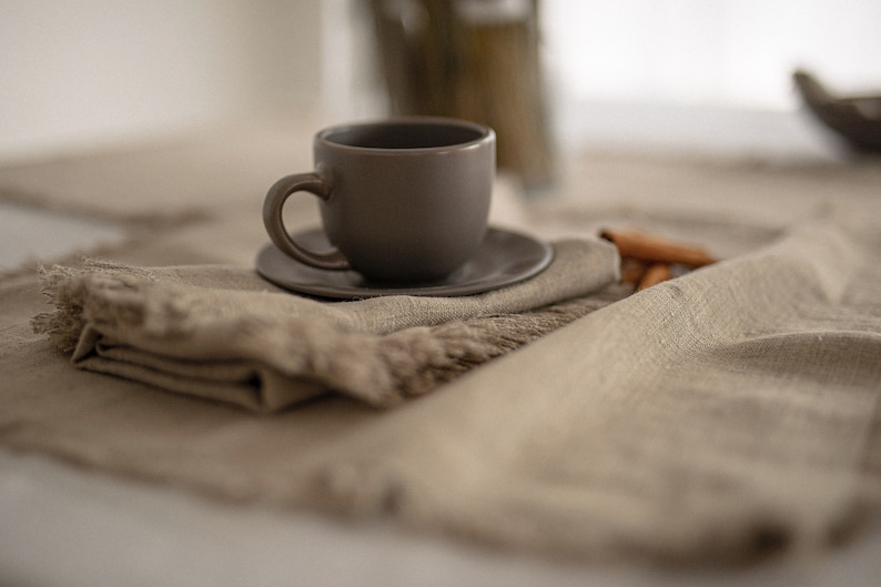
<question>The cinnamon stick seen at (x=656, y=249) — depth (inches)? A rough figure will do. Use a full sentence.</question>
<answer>The z-distance from the camera to the cinnamon stick seen at (x=656, y=249) is 25 inches.</answer>
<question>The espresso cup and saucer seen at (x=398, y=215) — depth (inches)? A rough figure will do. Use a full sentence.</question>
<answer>The z-distance from the camera to the espresso cup and saucer seen at (x=398, y=215) is 22 inches.</answer>
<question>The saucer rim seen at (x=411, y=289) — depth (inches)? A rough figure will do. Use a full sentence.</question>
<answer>The z-distance from the camera to the saucer rim seen at (x=411, y=289) is 22 inches.</answer>
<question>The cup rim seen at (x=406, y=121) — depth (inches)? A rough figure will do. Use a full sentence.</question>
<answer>The z-distance from the camera to the cup rim seen at (x=406, y=121) is 25 inches.</answer>
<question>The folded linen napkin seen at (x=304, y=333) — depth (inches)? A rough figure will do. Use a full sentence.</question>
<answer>The z-distance from the camera to the folded linen napkin seen at (x=304, y=333) is 18 inches.</answer>
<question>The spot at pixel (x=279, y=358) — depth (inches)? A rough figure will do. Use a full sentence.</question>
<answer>The z-distance from the camera to the spot at pixel (x=279, y=358) is 18 inches.</answer>
